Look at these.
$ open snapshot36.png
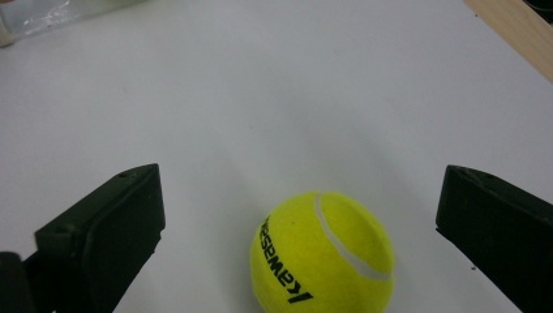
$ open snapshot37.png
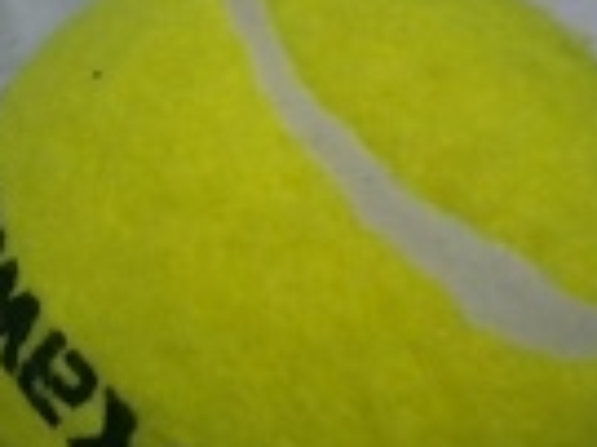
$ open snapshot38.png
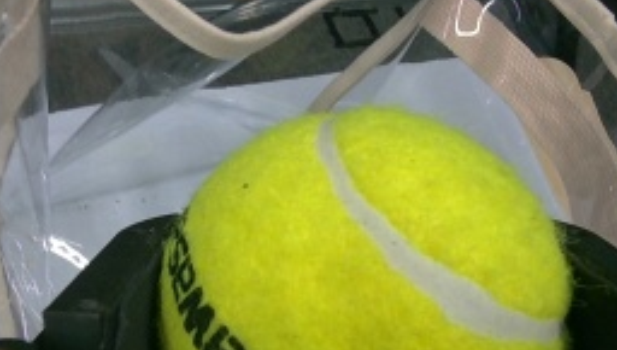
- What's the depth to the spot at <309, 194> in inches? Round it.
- 3 inches
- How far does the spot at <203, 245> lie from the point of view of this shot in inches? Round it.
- 3 inches
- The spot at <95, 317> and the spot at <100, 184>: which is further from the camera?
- the spot at <100, 184>
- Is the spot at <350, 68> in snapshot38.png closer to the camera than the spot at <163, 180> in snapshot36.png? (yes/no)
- no
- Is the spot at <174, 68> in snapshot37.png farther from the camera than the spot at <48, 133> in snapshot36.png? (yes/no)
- no
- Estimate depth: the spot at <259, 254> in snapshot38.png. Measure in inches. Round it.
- 3 inches
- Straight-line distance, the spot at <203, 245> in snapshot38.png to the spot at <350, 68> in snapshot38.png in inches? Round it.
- 9 inches
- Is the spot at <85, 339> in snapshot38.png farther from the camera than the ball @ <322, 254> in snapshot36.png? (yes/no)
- no
